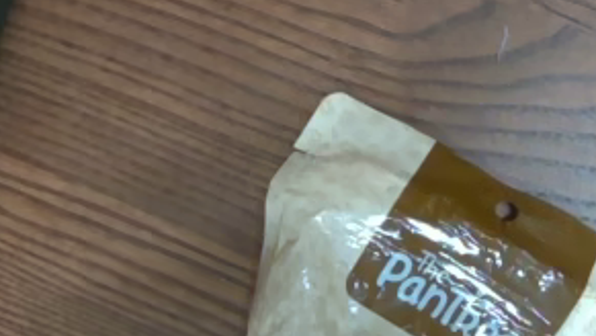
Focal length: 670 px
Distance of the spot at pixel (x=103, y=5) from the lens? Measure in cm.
The camera is 28 centimeters from the spot at pixel (x=103, y=5).
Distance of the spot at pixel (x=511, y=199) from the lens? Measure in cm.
The camera is 23 centimeters from the spot at pixel (x=511, y=199).
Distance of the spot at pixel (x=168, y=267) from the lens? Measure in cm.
The camera is 26 centimeters from the spot at pixel (x=168, y=267).
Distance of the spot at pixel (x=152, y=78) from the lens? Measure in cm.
The camera is 27 centimeters from the spot at pixel (x=152, y=78).
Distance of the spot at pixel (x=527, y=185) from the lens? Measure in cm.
The camera is 24 centimeters from the spot at pixel (x=527, y=185).
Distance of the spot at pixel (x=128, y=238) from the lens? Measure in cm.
The camera is 27 centimeters from the spot at pixel (x=128, y=238).
